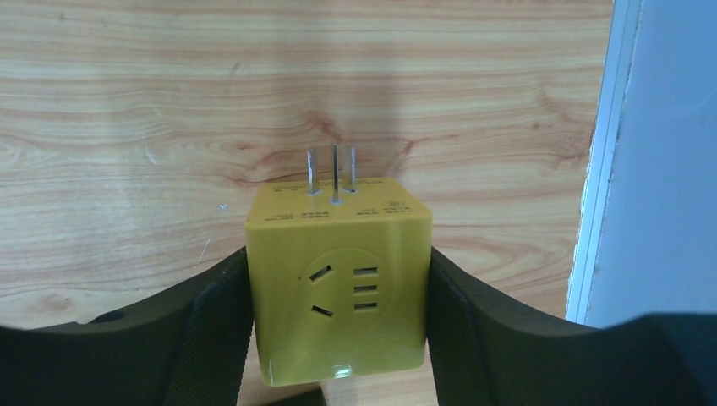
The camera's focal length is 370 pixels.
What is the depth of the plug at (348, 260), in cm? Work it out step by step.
Real size ≈ 5.7 cm
Edge pixels: (249, 271), (430, 251)
Size in pixels = √((430 − 249)² + (271 − 251)²) = 182 px
Depth = focal length × real size / size in pixels = 370 × 5.7 / 182 = 11.6 cm
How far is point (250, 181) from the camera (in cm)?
16.2
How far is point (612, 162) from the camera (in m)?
0.23
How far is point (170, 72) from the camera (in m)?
0.14
